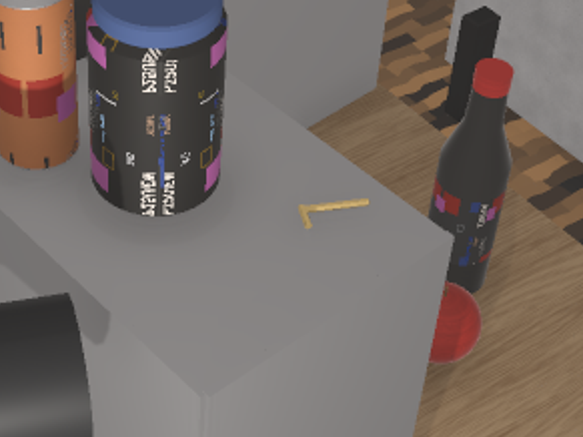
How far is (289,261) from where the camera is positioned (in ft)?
2.827

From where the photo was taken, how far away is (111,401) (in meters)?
0.878

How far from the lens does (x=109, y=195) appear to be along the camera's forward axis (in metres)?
0.874

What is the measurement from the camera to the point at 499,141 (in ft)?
3.829

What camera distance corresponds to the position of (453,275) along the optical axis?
125.3cm

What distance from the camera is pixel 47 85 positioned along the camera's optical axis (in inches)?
33.61

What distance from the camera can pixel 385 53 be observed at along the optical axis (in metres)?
2.839

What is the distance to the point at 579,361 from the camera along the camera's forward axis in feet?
4.026

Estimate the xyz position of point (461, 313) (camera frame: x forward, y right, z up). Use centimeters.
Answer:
(117.3, 13.9, -7.7)

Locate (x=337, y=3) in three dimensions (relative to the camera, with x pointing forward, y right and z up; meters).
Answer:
(1.336, 0.043, 0.203)

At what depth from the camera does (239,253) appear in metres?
0.863

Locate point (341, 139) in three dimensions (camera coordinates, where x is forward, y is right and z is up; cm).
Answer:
(141.6, 5.0, 7.9)
